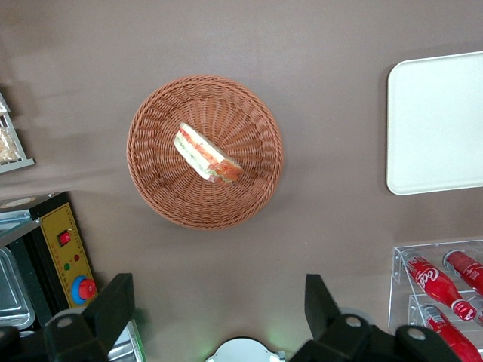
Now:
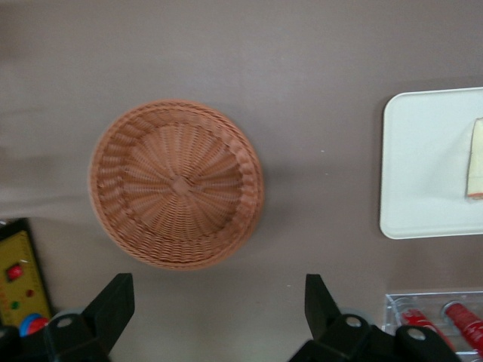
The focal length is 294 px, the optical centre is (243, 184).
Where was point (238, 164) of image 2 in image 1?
[259, 133]
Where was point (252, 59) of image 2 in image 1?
[268, 36]
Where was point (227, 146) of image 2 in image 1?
[248, 117]
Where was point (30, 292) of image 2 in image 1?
[77, 256]
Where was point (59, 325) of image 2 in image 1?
on the gripper
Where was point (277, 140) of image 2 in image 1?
[292, 109]
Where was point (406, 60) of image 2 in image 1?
[407, 30]
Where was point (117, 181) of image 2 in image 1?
[150, 153]
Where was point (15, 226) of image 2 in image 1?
[60, 199]
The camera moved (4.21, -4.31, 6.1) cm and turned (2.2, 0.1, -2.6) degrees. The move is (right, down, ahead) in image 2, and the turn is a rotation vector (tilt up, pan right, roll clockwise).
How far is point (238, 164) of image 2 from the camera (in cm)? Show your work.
Same point in image 1: (259, 133)
Lens distortion: small
With the camera's turn undone = (259, 133) rotated by (-2.2, -0.1, 2.6) degrees = (260, 145)
Disparity in x = 260 - 238 = 22 px
Pixels from centre = 260 - 243 = 17 px
Depth = (focal length * move right - pixels from centre * move ahead) / disparity = (294 * 4.21 - 17 * 6.1) / 22 = (1237.74 - 103.7) / 22 = 1134.04 / 22 = 51.5 cm
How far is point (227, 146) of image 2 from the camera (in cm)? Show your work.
Same point in image 1: (248, 117)
Lens distortion: small
With the camera's turn undone = (248, 117) rotated by (-2.2, -0.1, 2.6) degrees = (250, 129)
Disparity in x = 250 - 227 = 23 px
Pixels from centre = 250 - 243 = 7 px
Depth = (focal length * move right - pixels from centre * move ahead) / disparity = (294 * 4.21 - 7 * 6.1) / 23 = (1237.74 - 42.7) / 23 = 1195.04 / 23 = 52.0 cm
